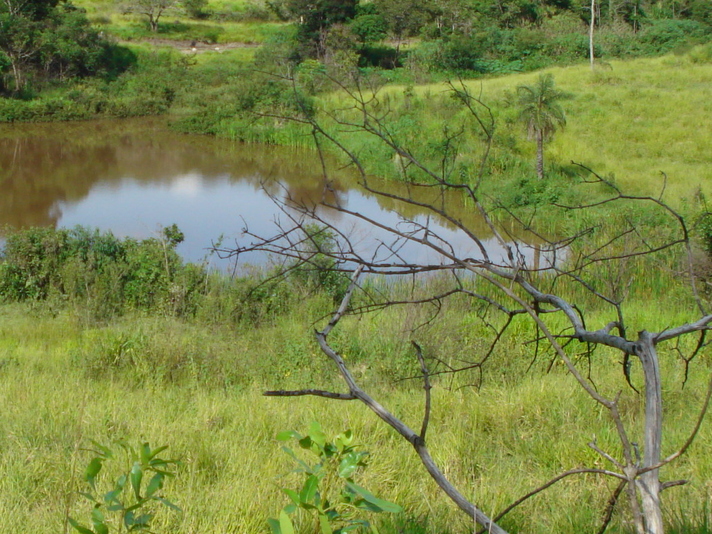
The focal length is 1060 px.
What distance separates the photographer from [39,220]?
69.2 feet

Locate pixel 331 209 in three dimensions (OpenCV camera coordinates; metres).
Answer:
(-0.05, -0.12, 2.11)

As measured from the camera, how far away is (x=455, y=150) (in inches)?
96.5

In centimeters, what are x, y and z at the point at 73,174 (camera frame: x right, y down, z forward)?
(-718, -234, 2610)

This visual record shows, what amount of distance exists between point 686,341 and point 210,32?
1515 inches

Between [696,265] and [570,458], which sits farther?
[696,265]

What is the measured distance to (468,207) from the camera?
19599 mm

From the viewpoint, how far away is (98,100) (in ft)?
113

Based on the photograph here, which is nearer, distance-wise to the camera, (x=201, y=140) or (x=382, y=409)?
(x=382, y=409)

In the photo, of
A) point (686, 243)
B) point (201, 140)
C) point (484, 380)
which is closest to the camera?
point (686, 243)

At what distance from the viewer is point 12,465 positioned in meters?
4.10

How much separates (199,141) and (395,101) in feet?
22.3

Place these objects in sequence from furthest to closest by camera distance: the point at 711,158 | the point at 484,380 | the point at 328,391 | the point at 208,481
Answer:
the point at 711,158 > the point at 484,380 > the point at 208,481 > the point at 328,391

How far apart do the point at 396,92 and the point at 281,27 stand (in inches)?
729

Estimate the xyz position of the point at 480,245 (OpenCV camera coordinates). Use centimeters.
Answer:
(22, -4, 191)

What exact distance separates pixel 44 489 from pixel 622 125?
25.0 meters

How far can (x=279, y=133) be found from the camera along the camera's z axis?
29626 millimetres

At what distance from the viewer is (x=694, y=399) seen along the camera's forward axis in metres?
5.66

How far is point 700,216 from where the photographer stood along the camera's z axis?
38.3 ft

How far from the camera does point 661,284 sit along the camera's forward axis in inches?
497

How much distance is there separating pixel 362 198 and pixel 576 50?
83.7ft

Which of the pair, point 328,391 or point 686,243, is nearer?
point 328,391

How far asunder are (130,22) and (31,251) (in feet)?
101
